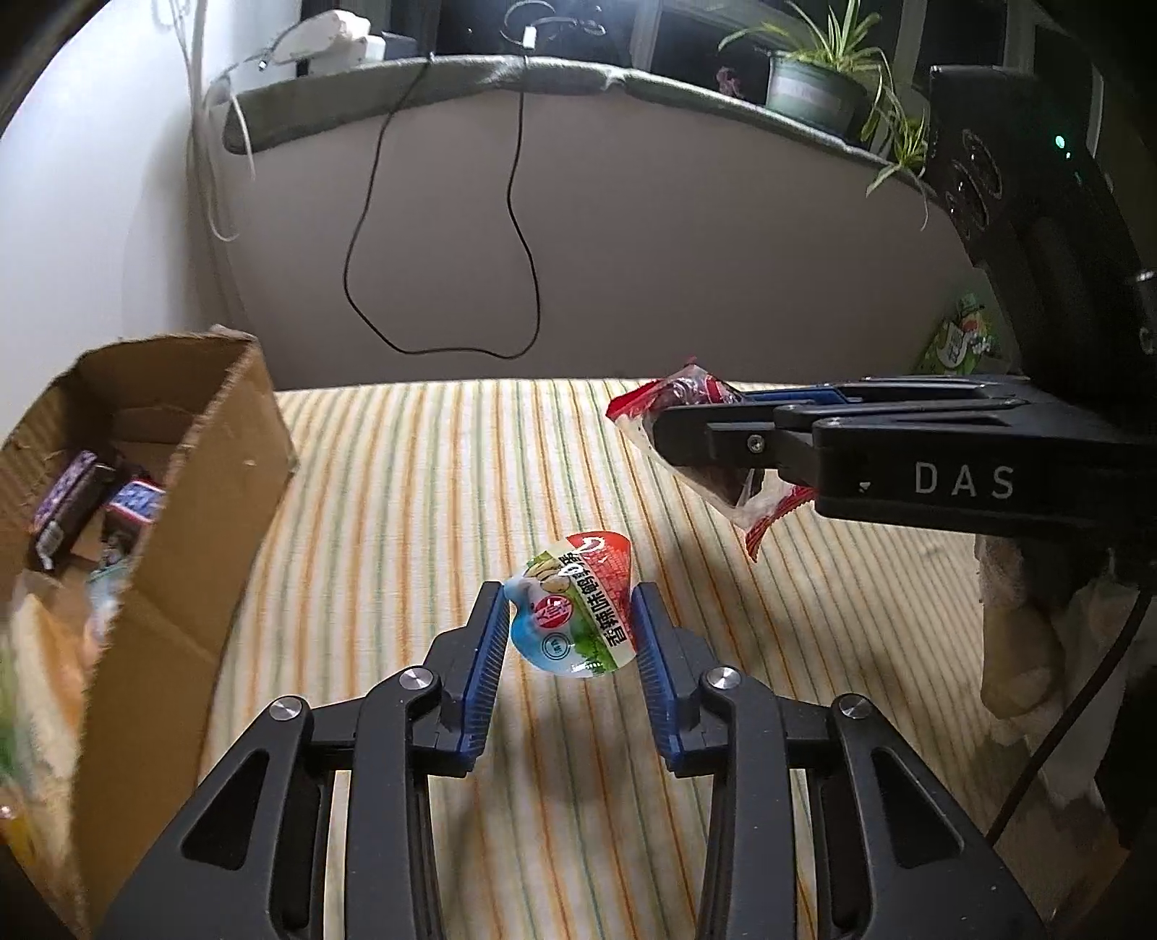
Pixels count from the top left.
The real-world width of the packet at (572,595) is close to 0.030 m.
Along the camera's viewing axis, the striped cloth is 0.173 m out.
